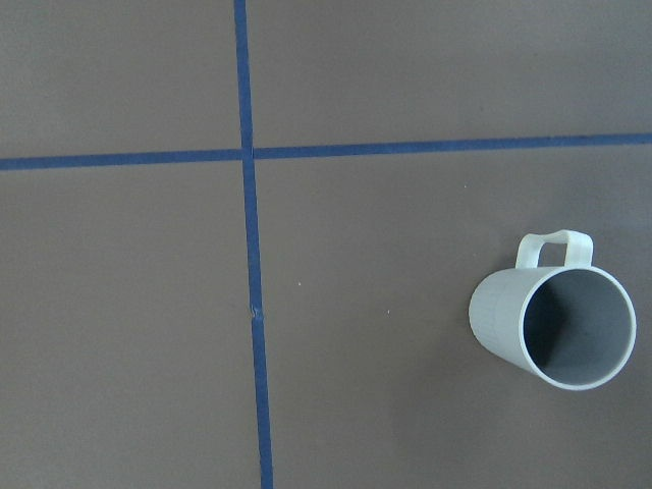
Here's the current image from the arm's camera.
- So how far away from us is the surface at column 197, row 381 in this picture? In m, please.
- 0.385 meters
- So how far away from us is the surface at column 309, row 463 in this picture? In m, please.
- 0.390 meters
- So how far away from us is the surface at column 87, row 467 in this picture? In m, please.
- 0.376 meters
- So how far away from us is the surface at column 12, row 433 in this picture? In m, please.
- 0.372 meters
